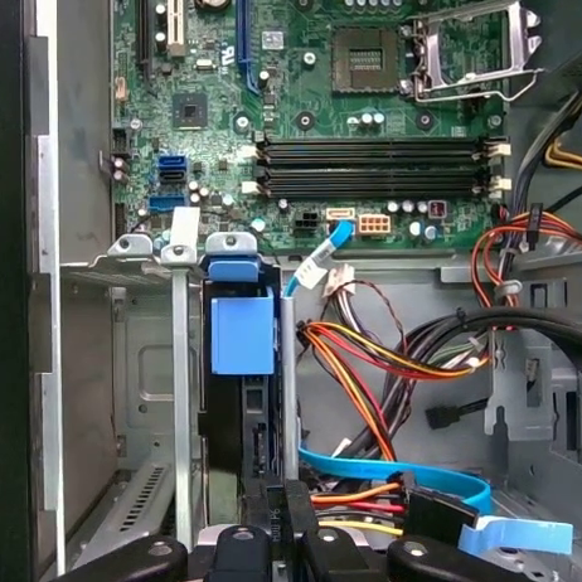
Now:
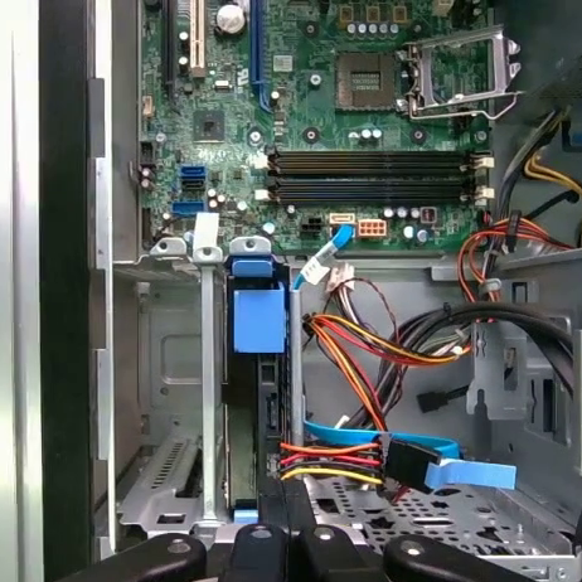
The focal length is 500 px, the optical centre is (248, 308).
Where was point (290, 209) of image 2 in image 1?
[282, 204]
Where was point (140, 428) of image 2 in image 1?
[115, 451]
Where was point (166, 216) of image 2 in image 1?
[142, 212]
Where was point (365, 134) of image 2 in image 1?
[366, 119]
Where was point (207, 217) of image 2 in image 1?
[185, 212]
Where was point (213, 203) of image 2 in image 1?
[195, 197]
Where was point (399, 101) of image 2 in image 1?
[404, 82]
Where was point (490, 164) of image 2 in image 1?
[506, 151]
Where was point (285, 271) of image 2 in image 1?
[275, 274]
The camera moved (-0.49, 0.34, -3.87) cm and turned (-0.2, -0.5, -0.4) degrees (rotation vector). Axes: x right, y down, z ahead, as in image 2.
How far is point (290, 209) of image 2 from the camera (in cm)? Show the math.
Match in image 1: (282, 204)
Lens distortion: small
With the camera's turn undone = (282, 204) rotated by (0.2, 0.5, 0.4) degrees = (287, 202)
Disparity in y = 202 - 209 = -7 px, too small to triangulate
Depth: about 33.9 cm
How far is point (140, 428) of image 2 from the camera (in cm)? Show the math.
Match in image 1: (115, 451)
Lens distortion: small
With the camera's turn undone = (115, 451) rotated by (0.2, 0.5, 0.4) degrees = (119, 448)
Disparity in x = 119 - 140 = -21 px
Pixels from centre = 119 - 248 = -129 px
Depth = (focal length * move right - pixels from centre * move ahead) / disparity = (500 * (-0.49) - (-129) * (-3.87)) / (-21) = (-245 - 499.23) / (-21) = -744.23 / (-21) = 35.4 cm
